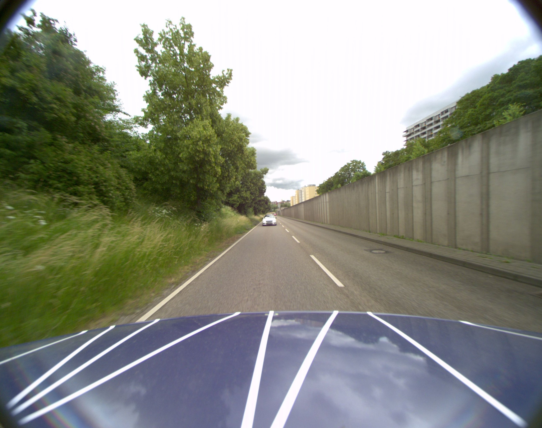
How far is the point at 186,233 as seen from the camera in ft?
30.2

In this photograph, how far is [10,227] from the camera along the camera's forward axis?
3.40m

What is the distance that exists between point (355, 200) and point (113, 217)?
1303 centimetres

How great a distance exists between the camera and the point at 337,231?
46.1 feet

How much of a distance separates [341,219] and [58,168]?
1592 cm

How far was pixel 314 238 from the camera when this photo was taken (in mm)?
11997

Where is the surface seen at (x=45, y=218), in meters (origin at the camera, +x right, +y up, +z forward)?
(-5.40, -0.06, 4.53)

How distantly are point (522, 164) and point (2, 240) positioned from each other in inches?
406

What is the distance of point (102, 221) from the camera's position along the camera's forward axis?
5.25m

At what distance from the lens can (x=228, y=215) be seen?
69.8ft

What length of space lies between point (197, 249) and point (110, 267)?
15.1 ft

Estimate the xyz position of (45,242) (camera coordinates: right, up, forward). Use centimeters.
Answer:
(-419, -49, 351)

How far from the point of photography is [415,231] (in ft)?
25.2

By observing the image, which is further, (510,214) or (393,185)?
(393,185)

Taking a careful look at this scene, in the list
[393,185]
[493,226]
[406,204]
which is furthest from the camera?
[393,185]

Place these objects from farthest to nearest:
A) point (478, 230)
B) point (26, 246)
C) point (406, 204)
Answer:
point (406, 204) → point (478, 230) → point (26, 246)

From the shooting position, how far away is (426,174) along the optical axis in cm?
701

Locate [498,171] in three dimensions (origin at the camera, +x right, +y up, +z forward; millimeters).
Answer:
(5720, 1116, 4803)

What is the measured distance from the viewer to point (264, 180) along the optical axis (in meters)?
32.3

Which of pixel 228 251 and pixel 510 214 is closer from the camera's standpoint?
pixel 510 214

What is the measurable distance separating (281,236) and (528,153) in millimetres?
10929

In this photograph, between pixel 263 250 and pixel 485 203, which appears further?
pixel 263 250

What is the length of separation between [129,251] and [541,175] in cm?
913
